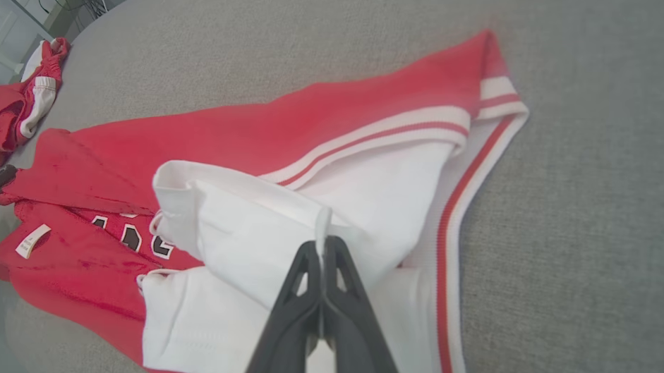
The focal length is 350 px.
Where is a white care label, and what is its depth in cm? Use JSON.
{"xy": [27, 244], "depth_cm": 28.7}
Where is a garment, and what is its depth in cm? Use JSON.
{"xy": [442, 108], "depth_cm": 12.7}
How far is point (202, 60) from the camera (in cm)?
27.7
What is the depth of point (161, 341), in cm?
14.6
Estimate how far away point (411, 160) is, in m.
0.13
